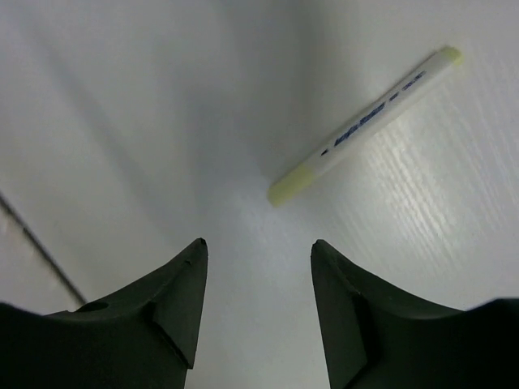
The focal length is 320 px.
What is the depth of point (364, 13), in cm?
15.9
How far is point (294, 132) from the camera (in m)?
0.185
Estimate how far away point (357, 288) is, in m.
0.086
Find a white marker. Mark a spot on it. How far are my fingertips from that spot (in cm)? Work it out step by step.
Where the fingertips would meet: at (259, 244), depth ≈ 14.9 cm
White marker: at (431, 72), depth ≈ 16.2 cm
Ahead = object depth − fingertip depth = 16.2 − 14.9 = 1.3 cm
Right of the fingertips ≈ 8.8 cm
Down from the fingertips ≈ -8.6 cm
Distance = √(ahead² + right² + down²) = √(1.3² + 8.8² + (-8.6)²) = 12.4 cm
